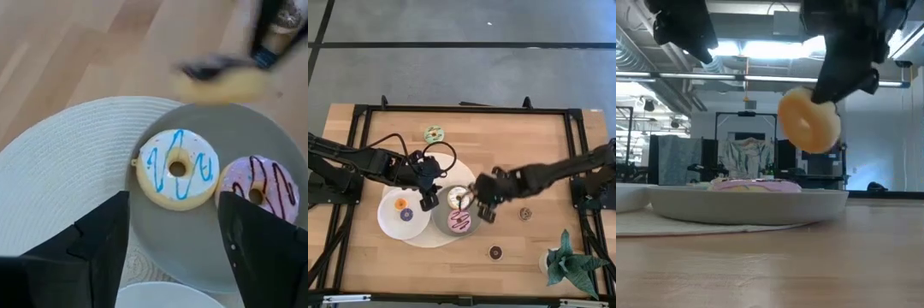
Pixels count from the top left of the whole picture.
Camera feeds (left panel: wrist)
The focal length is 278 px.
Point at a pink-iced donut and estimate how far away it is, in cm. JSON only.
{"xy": [260, 188], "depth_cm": 27.7}
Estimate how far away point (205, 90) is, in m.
0.208
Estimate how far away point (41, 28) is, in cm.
35.7
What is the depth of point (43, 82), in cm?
33.3
